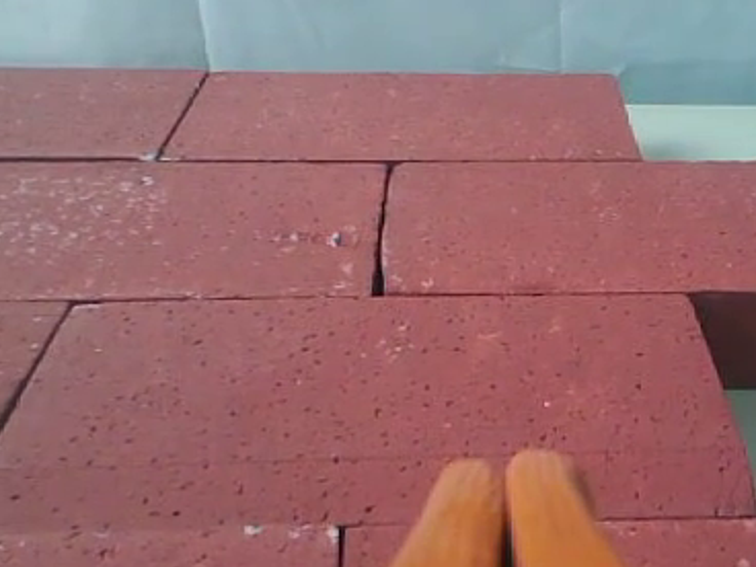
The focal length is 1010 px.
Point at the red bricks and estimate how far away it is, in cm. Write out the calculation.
Position in the image: (354, 401)
Edges: (10, 418), (727, 403)
Size in the image = √((727 − 10)² + (418 − 403)²) = 717 px
Real size ≈ 23.5 cm
Depth = focal length × real size / size in the image = 1010 × 23.5 / 717 = 33.1 cm
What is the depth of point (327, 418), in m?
0.33
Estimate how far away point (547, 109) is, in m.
0.55
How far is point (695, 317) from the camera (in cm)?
38.8
